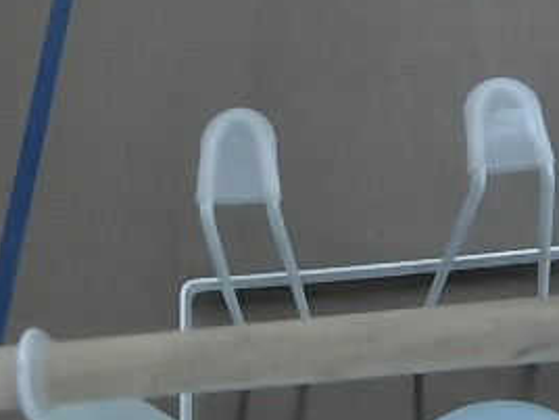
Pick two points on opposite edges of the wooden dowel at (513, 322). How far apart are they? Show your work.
Physical span ≈ 1.3 cm
Endpoints: (511, 299), (517, 363)
Apparent span = sqrt((517 - 511)^2 + (363 - 299)^2) = 64 px
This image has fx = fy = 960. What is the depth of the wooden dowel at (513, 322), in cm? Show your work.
Distance = focal length * physical span / apparent span = 960 * 1.3 / 64 = 19.5 cm
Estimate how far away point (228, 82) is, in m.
0.426
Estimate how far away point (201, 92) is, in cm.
42.6
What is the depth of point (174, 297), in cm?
38.9
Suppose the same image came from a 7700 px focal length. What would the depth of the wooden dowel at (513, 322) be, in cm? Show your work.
Distance = focal length * physical span / apparent span = 7700 * 1.3 / 64 = 156.4 cm
